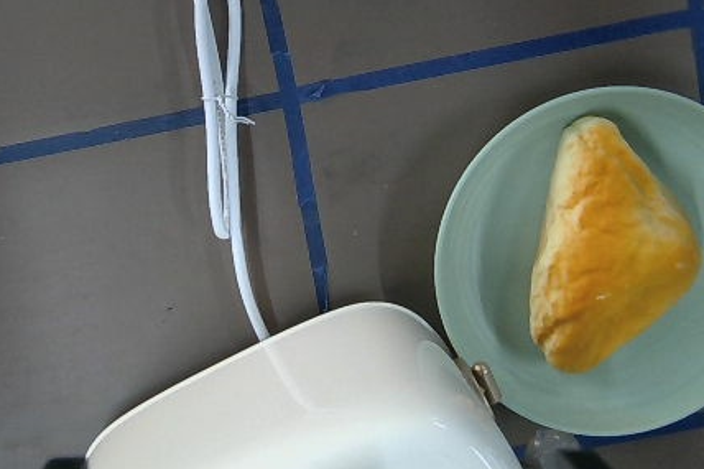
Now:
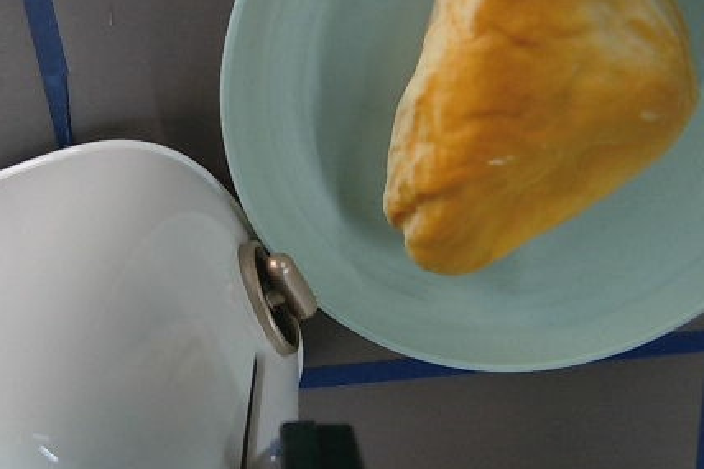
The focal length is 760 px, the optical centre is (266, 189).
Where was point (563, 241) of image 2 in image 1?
[636, 350]
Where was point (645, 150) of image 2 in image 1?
[680, 286]
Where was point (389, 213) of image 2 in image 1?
[535, 335]
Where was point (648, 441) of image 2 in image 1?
out of view
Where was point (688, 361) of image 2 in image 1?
out of view
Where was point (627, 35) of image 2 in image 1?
[660, 224]
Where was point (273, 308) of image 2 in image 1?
[481, 395]
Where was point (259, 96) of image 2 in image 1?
[451, 271]
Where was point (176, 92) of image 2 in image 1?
[393, 273]
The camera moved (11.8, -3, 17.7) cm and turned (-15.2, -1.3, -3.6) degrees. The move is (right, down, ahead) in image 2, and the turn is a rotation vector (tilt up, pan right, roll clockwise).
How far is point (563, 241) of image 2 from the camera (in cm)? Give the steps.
In image 1: (636, 350)
Lens distortion: small
Without the rotation = (636, 350) rotated by (15.2, 1.3, 3.6) degrees = (644, 170)
Disparity in x = 644 - 563 = 81 px
Pixels from centre = 644 - 266 = 378 px
Depth = (focal length * move right - pixels from centre * move ahead) / disparity = (760 * 11.8 - 378 * 17.7) / 81 = (8968 - 6690.6) / 81 = 2277.4 / 81 = 28.1 cm
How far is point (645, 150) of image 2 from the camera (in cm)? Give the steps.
In image 1: (680, 286)
Lens distortion: small
Without the rotation = (680, 286) rotated by (15.2, 1.3, 3.6) degrees = (701, 110)
Disparity in x = 701 - 645 = 56 px
Pixels from centre = 701 - 266 = 435 px
Depth = (focal length * move right - pixels from centre * move ahead) / disparity = (760 * 11.8 - 435 * 17.7) / 56 = (8968 - 7699.5) / 56 = 1268.5 / 56 = 22.7 cm
